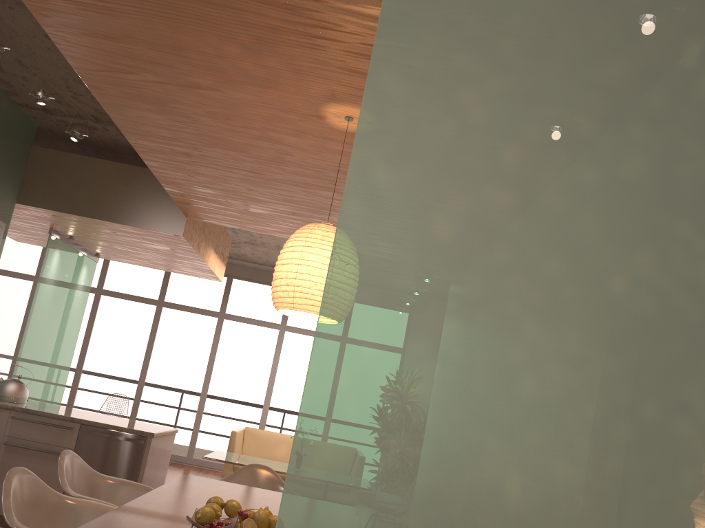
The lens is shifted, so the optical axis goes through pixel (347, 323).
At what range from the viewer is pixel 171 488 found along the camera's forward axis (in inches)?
120

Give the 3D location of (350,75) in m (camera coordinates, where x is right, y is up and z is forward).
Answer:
(0.01, 1.08, 2.66)

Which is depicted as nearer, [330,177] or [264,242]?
[330,177]

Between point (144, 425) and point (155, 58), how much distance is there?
10.5ft

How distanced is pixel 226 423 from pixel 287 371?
4.14 ft

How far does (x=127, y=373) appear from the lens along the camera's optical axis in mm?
9767

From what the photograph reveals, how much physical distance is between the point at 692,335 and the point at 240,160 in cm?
395

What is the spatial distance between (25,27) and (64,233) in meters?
2.91

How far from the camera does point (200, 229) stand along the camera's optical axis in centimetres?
615

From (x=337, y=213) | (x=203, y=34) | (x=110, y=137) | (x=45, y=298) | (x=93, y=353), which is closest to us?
(x=203, y=34)

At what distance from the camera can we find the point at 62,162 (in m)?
5.65

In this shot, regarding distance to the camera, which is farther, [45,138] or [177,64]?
[45,138]

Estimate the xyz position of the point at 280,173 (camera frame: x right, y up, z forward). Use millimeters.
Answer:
(-445, 987, 4008)

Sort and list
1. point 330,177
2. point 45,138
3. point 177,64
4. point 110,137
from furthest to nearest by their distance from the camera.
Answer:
point 45,138, point 110,137, point 330,177, point 177,64

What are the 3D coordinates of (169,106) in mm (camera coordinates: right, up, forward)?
(-977, 1186, 3331)

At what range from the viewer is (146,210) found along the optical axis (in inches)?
221

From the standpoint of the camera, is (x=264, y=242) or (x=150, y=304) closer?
(x=264, y=242)

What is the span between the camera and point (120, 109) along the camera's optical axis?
349 centimetres

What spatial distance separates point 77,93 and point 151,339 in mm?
5526

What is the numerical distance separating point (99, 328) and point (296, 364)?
324cm

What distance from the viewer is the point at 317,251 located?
2.76 m

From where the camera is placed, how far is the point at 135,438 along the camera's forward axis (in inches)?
183

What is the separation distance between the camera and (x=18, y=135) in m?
5.43
